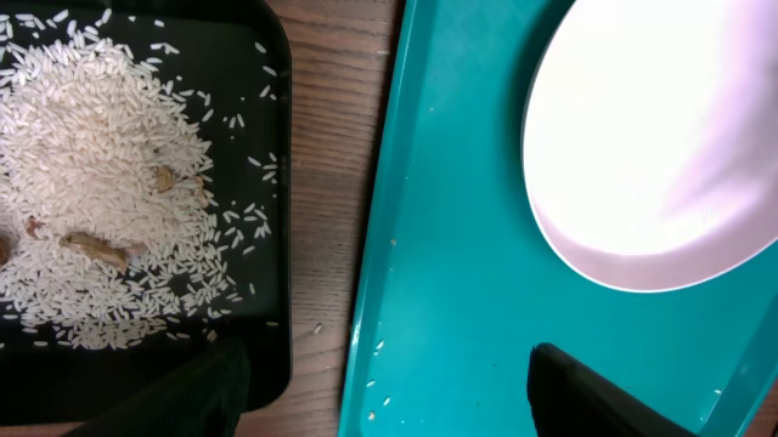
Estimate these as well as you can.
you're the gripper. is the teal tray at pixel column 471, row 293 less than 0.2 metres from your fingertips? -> Yes.
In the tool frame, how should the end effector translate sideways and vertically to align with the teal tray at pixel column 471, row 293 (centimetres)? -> Aligning the claw with the teal tray at pixel column 471, row 293 in the gripper's own frame takes 4.8 centimetres to the right and 6.9 centimetres down.
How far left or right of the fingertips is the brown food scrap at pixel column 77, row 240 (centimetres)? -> Probably 14.7 centimetres to the left.
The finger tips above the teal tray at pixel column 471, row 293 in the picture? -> No.
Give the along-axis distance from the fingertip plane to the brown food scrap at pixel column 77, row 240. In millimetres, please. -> About 90 millimetres, forward only.
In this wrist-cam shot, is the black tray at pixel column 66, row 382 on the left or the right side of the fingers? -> Left, judging by the image.
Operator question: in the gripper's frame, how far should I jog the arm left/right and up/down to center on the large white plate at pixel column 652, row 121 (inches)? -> You'd move 5.5 inches to the right and 1.1 inches up.
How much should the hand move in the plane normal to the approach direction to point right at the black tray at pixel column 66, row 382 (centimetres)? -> The sideways and vertical offset from the gripper's axis to the black tray at pixel column 66, row 382 is 16.2 centimetres to the left and 8.8 centimetres down.
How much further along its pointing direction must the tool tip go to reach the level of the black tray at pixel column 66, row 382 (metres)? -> 0.069 metres from the fingertips.
